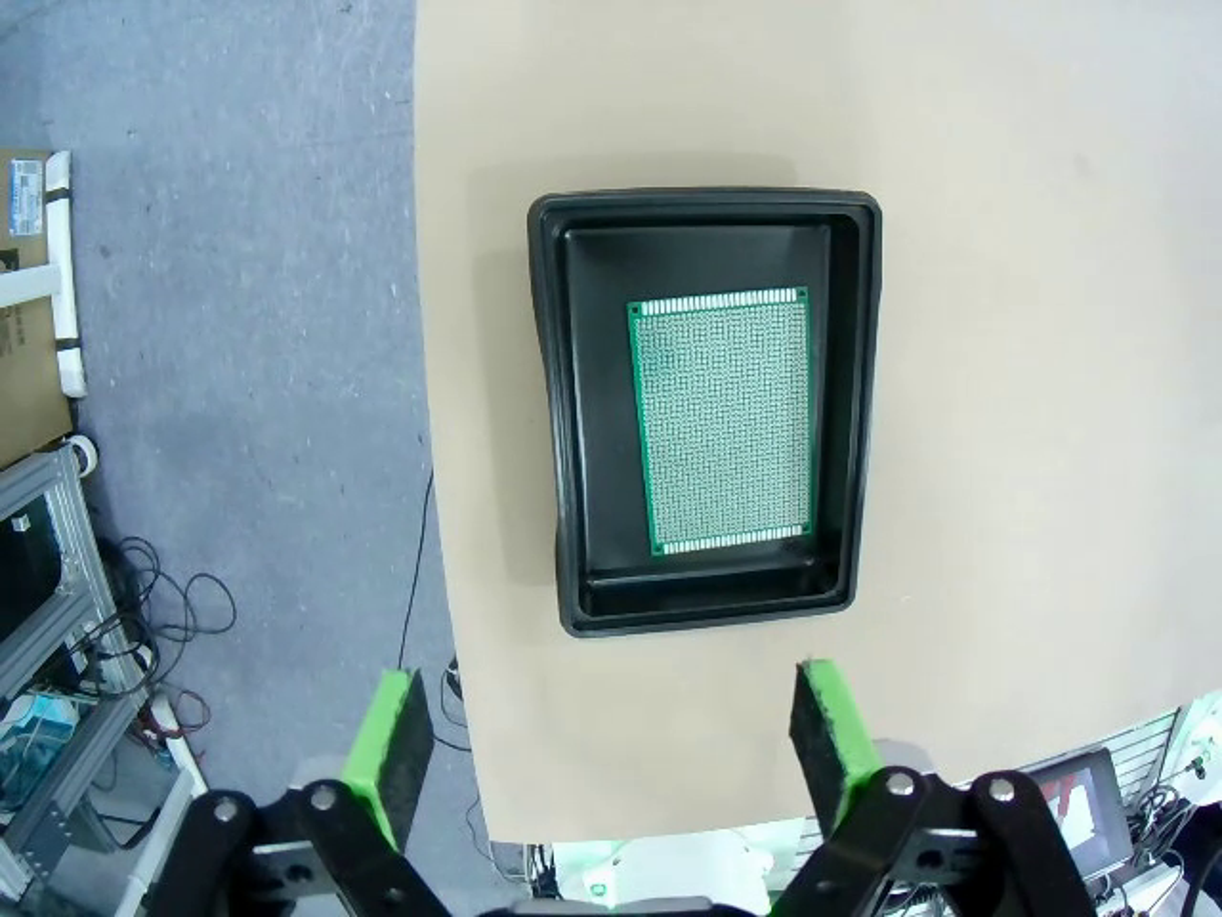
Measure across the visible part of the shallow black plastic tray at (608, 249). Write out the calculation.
True span ≈ 13.2 cm
Opposite edges: (552, 416), (869, 394)
Span in pixels = sqrt((869 - 552)^2 + (416 - 394)^2) = 318 px
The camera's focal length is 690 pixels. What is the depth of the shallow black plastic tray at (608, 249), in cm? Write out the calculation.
Depth = focal length * true span / span in pixels = 690 * 13.2 / 318 = 28.6 cm
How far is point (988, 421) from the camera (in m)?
0.32
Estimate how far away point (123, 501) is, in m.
1.18
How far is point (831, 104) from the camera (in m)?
0.26
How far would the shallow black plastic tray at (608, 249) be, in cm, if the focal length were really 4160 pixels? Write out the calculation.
Depth = focal length * true span / span in pixels = 4160 * 13.2 / 318 = 172.7 cm
